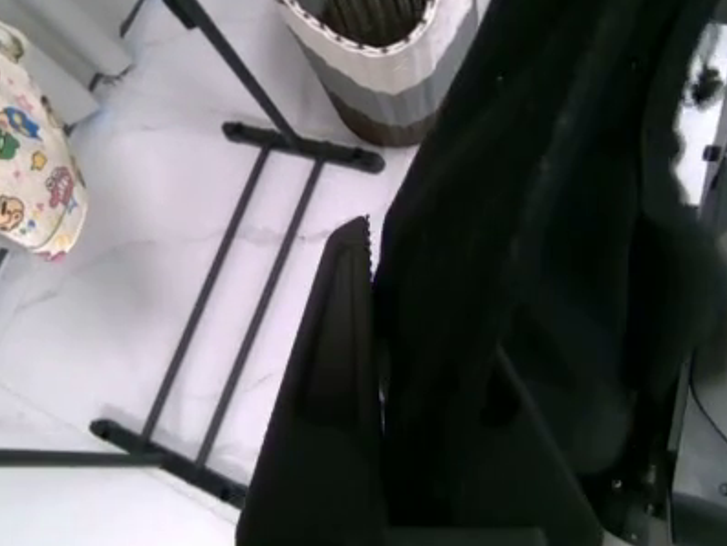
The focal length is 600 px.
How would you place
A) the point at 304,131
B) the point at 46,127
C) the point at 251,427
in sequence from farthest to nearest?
1. the point at 304,131
2. the point at 251,427
3. the point at 46,127

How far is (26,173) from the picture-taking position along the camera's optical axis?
62.1 cm

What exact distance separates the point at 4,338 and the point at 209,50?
87.1 centimetres

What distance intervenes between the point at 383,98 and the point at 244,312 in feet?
1.773

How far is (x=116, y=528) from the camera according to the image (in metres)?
1.159

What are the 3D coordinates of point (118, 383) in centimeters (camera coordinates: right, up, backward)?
(-53.3, -24.1, -126.8)

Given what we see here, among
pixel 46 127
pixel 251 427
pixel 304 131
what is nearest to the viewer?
pixel 46 127

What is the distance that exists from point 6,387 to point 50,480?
26.2 cm

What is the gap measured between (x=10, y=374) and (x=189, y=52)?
2.980 feet

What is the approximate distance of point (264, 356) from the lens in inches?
47.24

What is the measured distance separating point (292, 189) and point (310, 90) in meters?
0.251

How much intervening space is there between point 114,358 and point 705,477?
1208 millimetres

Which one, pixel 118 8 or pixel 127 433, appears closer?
pixel 127 433

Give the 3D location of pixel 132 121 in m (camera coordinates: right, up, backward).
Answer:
(-0.593, 0.387, -1.484)

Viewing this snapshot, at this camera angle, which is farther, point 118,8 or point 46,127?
point 118,8

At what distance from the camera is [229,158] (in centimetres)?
136.9

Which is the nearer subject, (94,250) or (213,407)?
(213,407)

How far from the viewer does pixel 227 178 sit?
4.445 feet

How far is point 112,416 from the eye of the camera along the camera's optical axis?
1246mm

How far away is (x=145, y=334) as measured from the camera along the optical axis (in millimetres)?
1288

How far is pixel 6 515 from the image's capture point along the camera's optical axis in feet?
4.018

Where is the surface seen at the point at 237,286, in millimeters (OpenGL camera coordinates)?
(-272, -30, -1267)

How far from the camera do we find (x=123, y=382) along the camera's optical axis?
4.152 feet
